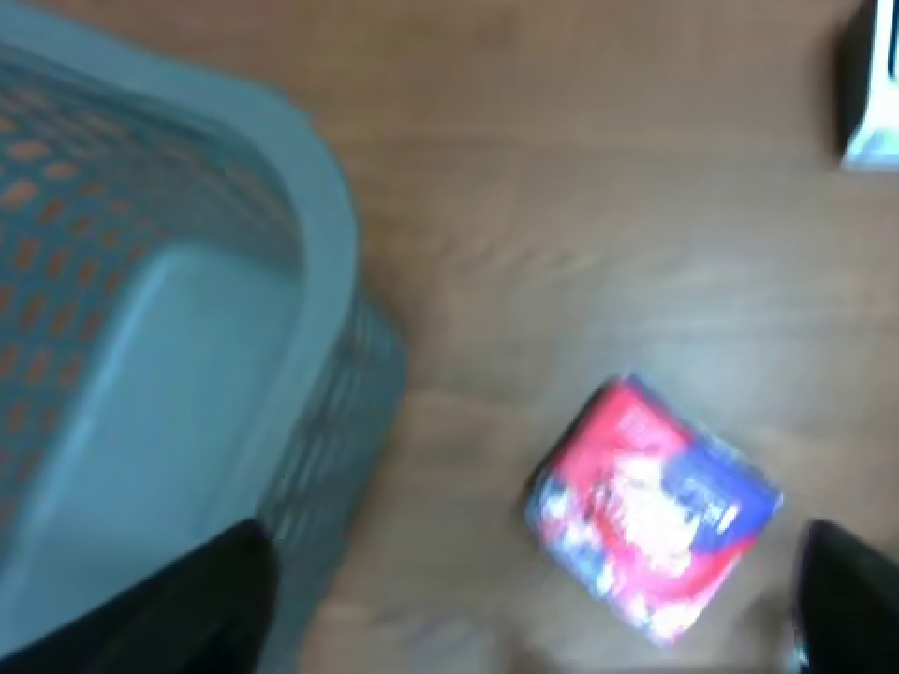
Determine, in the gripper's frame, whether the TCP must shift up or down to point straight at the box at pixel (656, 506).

down

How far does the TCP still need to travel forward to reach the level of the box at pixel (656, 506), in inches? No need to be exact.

9 in

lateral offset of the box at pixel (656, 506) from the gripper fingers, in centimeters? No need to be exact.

right: 8 cm

